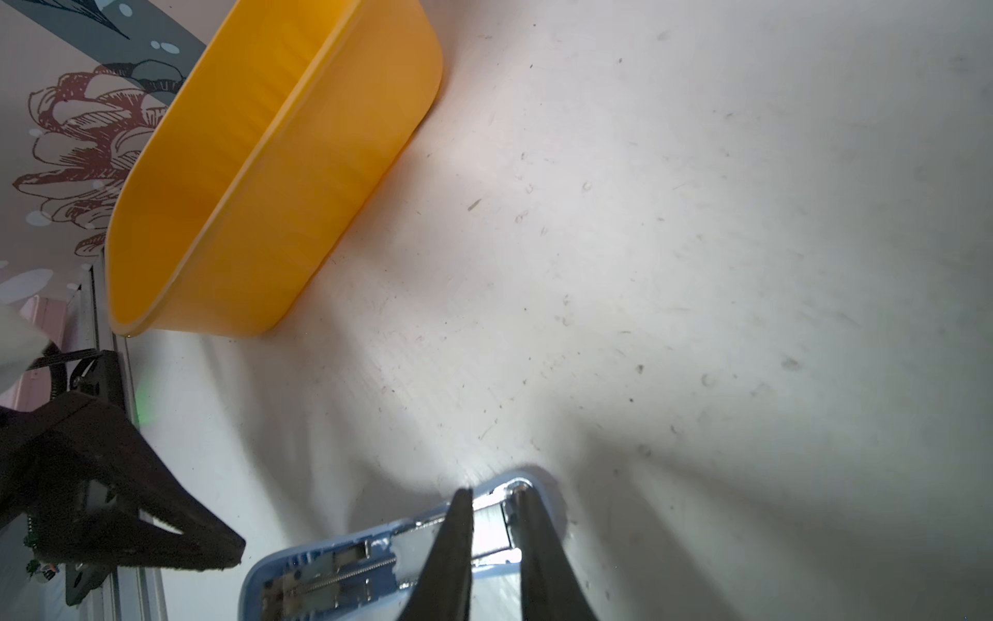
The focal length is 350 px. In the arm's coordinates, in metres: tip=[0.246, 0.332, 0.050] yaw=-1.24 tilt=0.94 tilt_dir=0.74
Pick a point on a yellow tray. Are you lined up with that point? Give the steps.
Yellow tray: pixel (301, 104)
Where the gripper would land if lowered vertically: (540, 490)
Error right in the image ~ -0.078 m
Error up in the image ~ 0.147 m
Image right, in the arm's axes = (cos(yaw), sin(yaw)) = (cos(-1.24), sin(-1.24)) = (0.325, -0.946)
Image up, in the arm's axes = (-sin(yaw), cos(yaw)) = (0.946, 0.325)
Move = error right * image right + error up * image up = -0.078 * (0.325, -0.946) + 0.147 * (0.946, 0.325) = (0.114, 0.122) m
New position = tip + move = (0.246, 0.332) + (0.114, 0.122) = (0.360, 0.454) m
Distance to move = sqrt(0.114**2 + 0.122**2) = 0.167 m
Lined up (within 0.02 m)? 0.167 >= 0.02, so no
